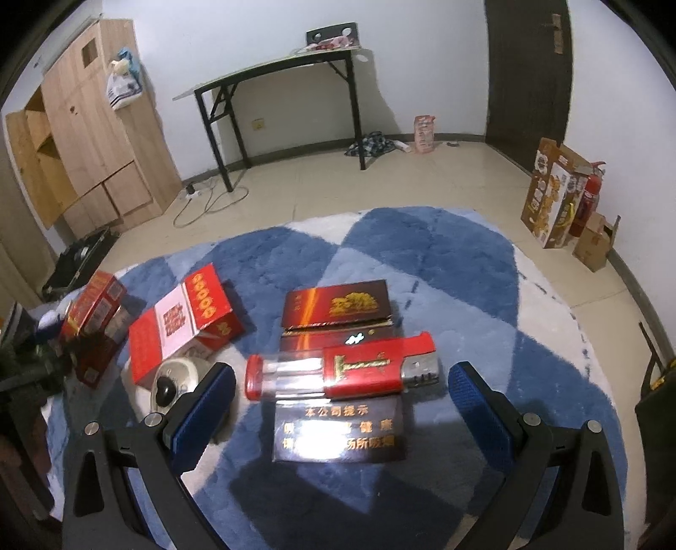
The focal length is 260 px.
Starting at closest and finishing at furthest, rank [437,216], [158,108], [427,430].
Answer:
[427,430]
[437,216]
[158,108]

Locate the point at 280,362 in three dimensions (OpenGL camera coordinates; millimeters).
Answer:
(-31, -36, -126)

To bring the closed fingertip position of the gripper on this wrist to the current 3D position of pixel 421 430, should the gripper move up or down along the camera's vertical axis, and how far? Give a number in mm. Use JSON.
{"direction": "down", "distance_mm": 34}

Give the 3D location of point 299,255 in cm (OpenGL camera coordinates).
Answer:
(-3.5, 2.9, -21.8)

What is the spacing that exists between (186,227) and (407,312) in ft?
4.994

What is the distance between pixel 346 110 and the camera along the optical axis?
59.80 inches

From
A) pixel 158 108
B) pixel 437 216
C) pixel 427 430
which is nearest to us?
pixel 427 430

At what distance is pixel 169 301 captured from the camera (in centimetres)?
18.3

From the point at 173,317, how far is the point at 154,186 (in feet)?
6.102

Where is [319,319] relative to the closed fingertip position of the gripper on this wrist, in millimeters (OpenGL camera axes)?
(-13, 21, -11)

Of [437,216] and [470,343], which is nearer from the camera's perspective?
[470,343]

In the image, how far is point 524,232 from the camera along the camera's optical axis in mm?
942

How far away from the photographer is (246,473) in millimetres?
116

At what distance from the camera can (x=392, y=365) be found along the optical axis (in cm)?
10.9

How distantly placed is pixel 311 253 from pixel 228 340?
0.315ft

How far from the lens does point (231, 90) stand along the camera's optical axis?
1.229 meters

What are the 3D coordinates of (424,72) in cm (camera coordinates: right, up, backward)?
(57.5, 150.0, -127.8)

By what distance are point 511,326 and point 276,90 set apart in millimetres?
1913

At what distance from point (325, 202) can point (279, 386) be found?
1.210m

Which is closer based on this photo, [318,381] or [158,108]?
[318,381]

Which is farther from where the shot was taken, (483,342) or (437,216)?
(437,216)

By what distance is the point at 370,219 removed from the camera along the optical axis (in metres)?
0.233

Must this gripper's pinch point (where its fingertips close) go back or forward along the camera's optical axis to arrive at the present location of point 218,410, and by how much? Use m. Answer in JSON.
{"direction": "back", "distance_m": 0.044}

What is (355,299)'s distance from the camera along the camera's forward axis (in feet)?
0.478

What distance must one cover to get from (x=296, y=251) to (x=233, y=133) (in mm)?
1877

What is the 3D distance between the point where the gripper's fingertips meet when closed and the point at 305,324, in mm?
29

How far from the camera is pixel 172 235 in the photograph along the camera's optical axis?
1.284 metres
